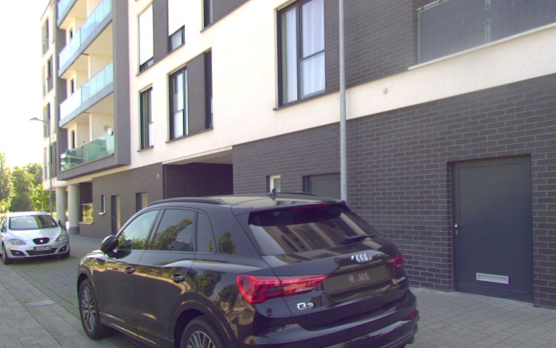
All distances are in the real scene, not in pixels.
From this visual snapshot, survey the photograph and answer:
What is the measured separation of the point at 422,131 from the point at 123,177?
13921mm

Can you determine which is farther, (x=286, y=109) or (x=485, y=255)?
(x=286, y=109)

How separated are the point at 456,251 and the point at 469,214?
579 millimetres

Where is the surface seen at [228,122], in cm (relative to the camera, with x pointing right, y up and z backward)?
(-135, 133, -1172)

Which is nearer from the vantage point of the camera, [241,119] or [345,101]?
[345,101]

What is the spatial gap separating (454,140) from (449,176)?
21.4 inches

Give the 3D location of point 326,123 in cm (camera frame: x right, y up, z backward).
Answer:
(97, 99, -893)

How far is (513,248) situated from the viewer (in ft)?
20.5

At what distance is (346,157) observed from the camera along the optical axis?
8.16 metres

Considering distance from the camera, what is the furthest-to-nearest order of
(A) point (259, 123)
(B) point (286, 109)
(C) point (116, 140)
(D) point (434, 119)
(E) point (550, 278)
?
(C) point (116, 140) → (A) point (259, 123) → (B) point (286, 109) → (D) point (434, 119) → (E) point (550, 278)

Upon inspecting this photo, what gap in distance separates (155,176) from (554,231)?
41.1ft

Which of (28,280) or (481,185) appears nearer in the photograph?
(481,185)

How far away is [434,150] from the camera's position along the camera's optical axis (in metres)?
7.06

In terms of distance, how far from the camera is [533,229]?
600 centimetres

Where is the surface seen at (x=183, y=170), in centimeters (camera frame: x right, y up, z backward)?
(-340, 11, -1550)

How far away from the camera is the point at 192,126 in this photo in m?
13.4

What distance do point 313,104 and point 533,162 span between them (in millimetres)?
4321

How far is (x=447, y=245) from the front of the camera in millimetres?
6806

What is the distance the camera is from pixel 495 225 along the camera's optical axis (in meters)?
6.43

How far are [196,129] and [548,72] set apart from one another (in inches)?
371

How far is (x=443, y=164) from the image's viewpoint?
6.94 metres

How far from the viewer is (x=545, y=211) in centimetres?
582

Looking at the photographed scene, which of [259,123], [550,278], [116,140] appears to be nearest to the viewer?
[550,278]
